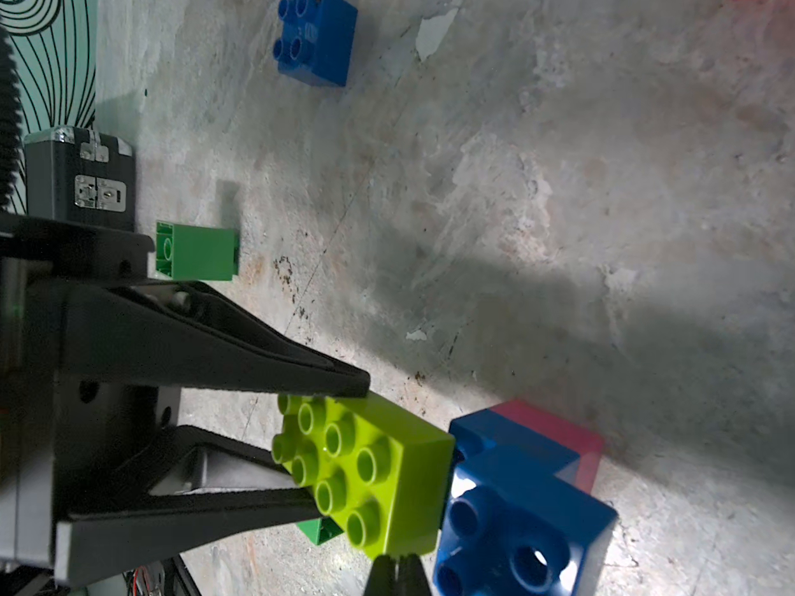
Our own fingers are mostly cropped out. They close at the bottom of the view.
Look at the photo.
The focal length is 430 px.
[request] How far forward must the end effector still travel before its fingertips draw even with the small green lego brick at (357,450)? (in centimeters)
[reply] 2.8 centimeters
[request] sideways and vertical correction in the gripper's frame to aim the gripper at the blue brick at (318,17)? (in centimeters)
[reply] left by 3.3 centimeters, up by 12.0 centimeters
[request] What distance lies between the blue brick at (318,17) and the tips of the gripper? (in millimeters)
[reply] 210 millimeters
